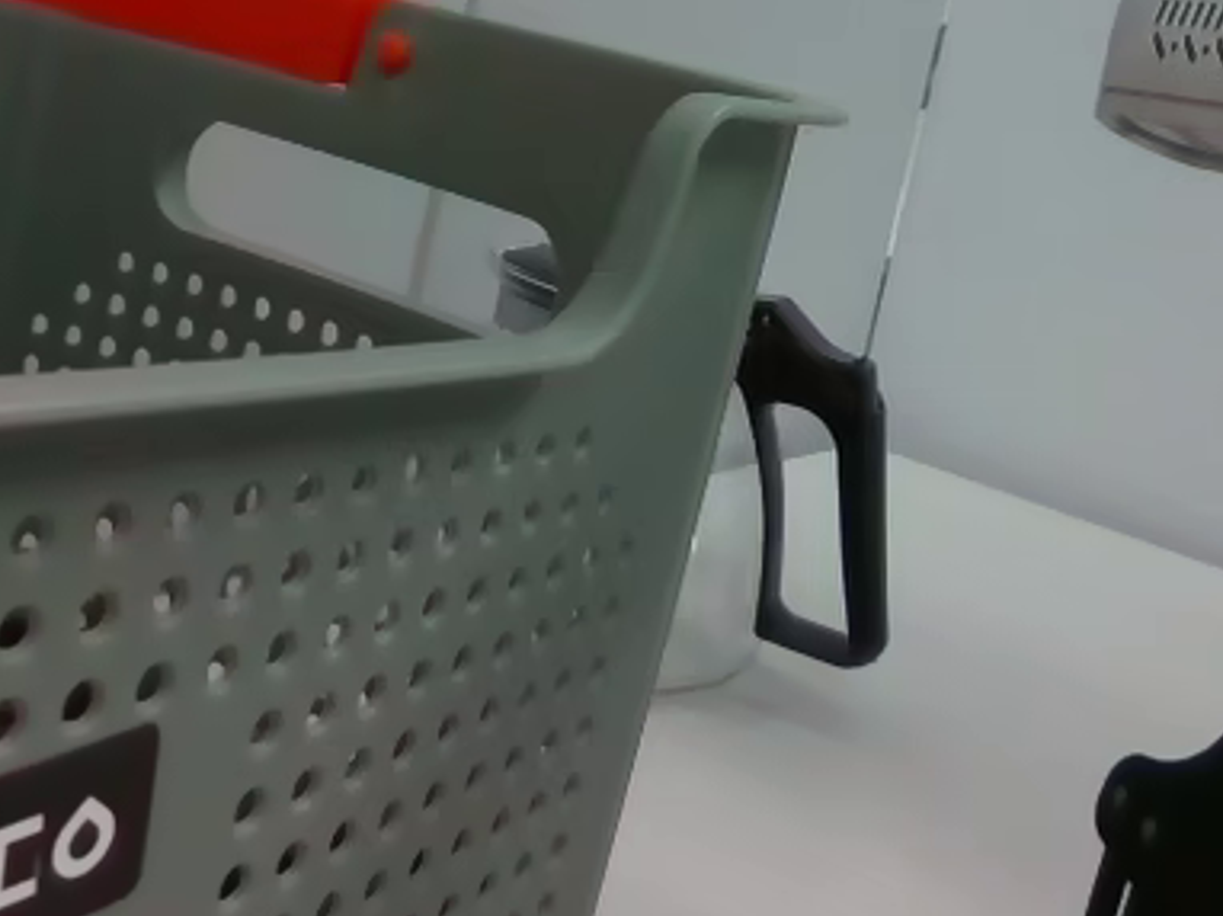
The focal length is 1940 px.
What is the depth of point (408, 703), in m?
0.267
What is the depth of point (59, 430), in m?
0.194
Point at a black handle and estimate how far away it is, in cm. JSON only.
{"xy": [795, 366], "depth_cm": 57.2}
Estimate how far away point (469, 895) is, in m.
0.296
